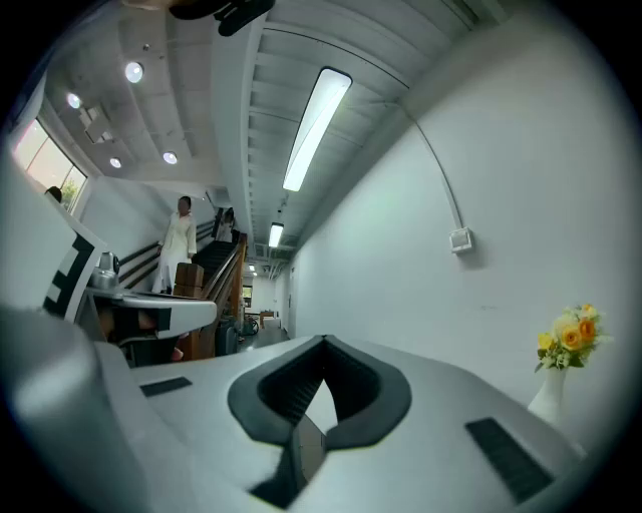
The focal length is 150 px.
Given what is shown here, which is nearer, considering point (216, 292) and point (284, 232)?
point (216, 292)

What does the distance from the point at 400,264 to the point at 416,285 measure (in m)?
0.139

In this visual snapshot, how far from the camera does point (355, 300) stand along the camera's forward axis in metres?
1.036

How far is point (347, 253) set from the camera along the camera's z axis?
121.0 cm

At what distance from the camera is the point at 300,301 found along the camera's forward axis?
2.400m

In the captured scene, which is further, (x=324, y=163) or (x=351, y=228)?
(x=324, y=163)

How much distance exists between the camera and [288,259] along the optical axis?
11.775 ft

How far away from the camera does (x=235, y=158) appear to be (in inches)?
50.10

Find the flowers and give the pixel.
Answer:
[571,336]

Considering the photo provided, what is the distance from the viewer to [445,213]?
518 mm

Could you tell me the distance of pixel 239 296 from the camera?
7.955ft

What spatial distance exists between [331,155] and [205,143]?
2.038 m

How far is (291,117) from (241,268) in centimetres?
238.7

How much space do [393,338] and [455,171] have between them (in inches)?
32.24

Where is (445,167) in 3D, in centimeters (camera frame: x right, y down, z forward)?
(52.4, -37.9, 50.6)

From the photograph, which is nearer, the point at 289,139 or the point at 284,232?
the point at 289,139

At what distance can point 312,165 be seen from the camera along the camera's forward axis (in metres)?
1.615

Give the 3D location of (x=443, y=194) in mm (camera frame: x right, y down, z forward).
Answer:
(502, -254, 525)
